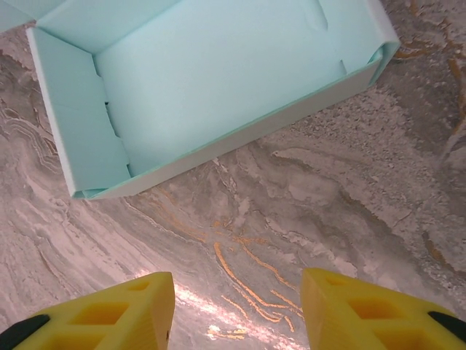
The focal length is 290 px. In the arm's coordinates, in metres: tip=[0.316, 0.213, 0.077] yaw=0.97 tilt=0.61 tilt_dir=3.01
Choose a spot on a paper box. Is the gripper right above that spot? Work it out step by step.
Paper box: at (219, 80)
Where the gripper would land: (272, 251)
Offset right in the picture ≈ -0.026 m
Offset up in the picture ≈ 0.097 m
Picture right, in the arm's axes = (cos(yaw), sin(yaw)) = (cos(0.97), sin(0.97)) = (0.565, 0.825)
Picture up, in the arm's axes = (-sin(yaw), cos(yaw)) = (-0.825, 0.565)
Move = offset right × picture right + offset up × picture up = -0.026 × (0.565, 0.825) + 0.097 × (-0.825, 0.565) = (-0.095, 0.033) m
Target = tip + move = (0.316, 0.213) + (-0.095, 0.033) = (0.221, 0.246) m
Length of the move = √((-0.095)² + 0.033²) = 0.101 m
Lined up (within 0.02 m)? 0.101 ≥ 0.02, so no
